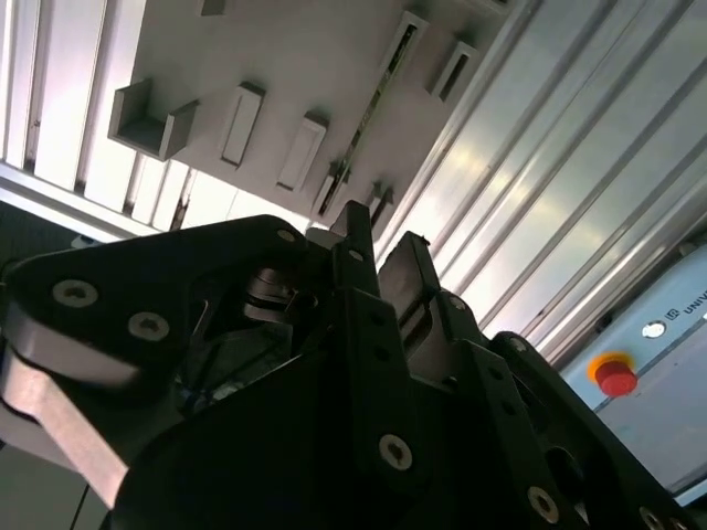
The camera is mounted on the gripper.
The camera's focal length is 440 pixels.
the red button physical width = 2.8cm
distance camera to the red button = 35.2cm
